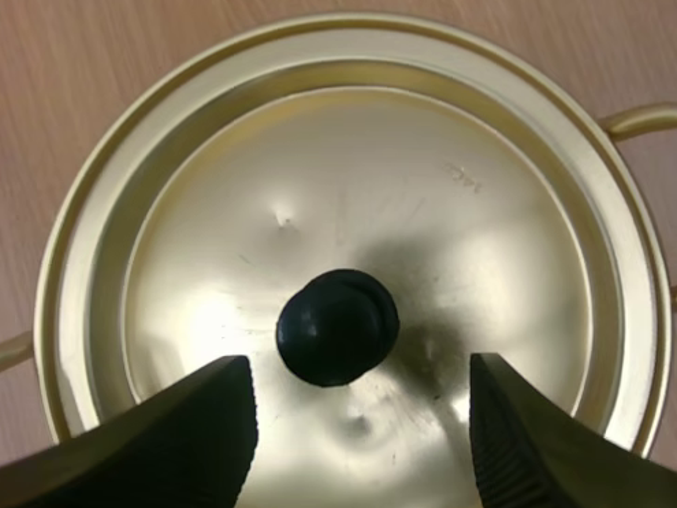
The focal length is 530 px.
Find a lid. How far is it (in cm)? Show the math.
Location: (383, 145)
Edge pixels: (102, 141), (642, 451)
Size in pixels = sqrt((642 - 102)^2 + (451 - 141)^2) = 623 px
Physical size: about 17.1 cm
Depth = focal length * physical size / size in pixels = 530 * 17.1 / 623 = 14.5 cm
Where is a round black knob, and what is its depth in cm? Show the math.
Location: (337, 329)
Edge pixels: (308, 284), (365, 371)
Size in pixels = sqrt((365 - 308)^2 + (371 - 284)^2) = 104 px
Physical size: about 2.3 cm
Depth = focal length * physical size / size in pixels = 530 * 2.3 / 104 = 11.7 cm
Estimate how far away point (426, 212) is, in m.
0.15
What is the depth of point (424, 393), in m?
0.14
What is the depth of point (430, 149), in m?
0.15
